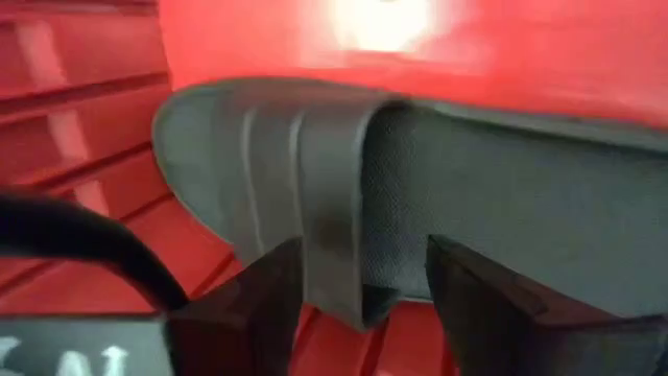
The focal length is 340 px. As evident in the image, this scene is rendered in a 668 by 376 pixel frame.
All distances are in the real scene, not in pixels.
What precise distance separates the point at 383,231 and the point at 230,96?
0.286 ft

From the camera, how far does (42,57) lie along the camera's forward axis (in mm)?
118

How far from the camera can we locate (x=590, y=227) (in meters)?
0.12

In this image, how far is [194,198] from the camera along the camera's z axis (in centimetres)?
17.0

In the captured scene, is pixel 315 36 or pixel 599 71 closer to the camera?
pixel 599 71

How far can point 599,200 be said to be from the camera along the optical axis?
0.12 meters

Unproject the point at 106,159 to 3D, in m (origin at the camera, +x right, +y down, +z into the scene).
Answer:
(-0.101, -0.014, 0.147)

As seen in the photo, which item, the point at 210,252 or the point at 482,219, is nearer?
the point at 482,219

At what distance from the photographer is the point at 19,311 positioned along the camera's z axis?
0.12 m

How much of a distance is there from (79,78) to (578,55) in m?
0.18

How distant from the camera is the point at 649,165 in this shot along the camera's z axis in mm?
110

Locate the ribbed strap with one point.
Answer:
(270, 146)

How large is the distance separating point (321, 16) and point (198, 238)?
130mm

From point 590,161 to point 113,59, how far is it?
190mm

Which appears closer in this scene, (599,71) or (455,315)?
(455,315)

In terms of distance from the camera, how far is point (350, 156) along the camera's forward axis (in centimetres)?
10.6

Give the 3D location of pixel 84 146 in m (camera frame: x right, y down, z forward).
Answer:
(-0.103, -0.018, 0.137)

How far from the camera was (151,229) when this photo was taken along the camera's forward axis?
0.17 metres
